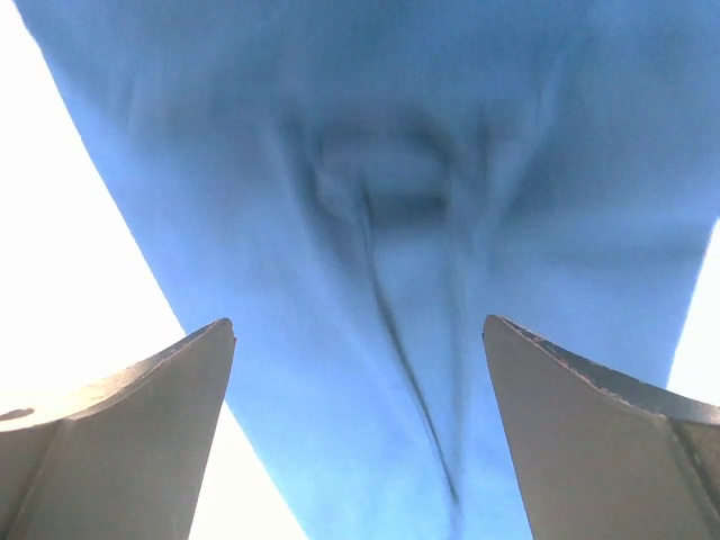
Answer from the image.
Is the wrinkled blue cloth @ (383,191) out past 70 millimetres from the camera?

Yep.

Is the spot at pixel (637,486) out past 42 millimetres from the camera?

Yep.

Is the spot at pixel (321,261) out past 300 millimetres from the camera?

Nope.

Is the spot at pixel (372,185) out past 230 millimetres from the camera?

Nope.

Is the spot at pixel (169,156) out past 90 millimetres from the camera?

Yep.

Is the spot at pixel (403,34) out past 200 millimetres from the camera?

Nope.

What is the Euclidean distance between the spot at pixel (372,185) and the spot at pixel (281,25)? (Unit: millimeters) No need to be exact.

62 millimetres.

